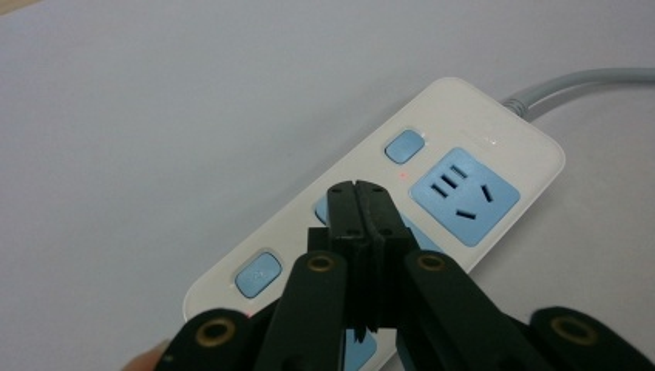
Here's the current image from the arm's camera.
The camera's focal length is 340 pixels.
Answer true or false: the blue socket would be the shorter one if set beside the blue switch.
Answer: false
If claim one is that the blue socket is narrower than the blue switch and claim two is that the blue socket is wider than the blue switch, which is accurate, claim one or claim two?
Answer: claim two
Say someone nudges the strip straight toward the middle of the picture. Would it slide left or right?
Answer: left
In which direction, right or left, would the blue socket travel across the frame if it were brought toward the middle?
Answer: left
